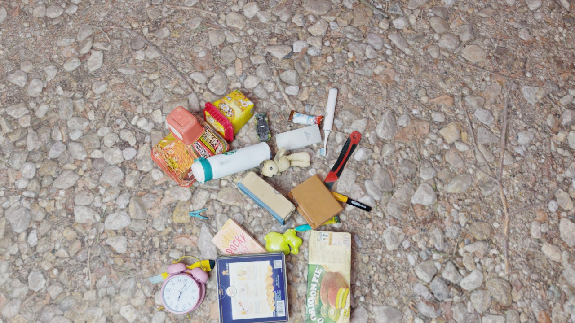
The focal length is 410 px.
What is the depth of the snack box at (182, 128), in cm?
115.2
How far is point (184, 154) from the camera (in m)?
1.168
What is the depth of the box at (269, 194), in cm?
116.0
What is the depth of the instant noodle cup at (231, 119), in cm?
123.1
